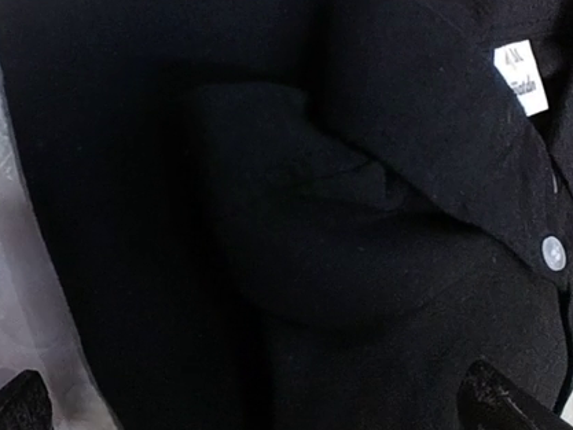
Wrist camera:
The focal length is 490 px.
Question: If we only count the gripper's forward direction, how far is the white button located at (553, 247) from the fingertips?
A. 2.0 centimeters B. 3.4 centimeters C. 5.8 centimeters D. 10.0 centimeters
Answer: C

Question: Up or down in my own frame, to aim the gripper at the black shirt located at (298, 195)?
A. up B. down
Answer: A

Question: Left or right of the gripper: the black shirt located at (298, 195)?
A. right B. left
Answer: A

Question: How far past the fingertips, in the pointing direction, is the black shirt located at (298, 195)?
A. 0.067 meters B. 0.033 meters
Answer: B

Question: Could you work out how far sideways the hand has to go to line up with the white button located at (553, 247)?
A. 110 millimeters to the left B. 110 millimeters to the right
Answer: B

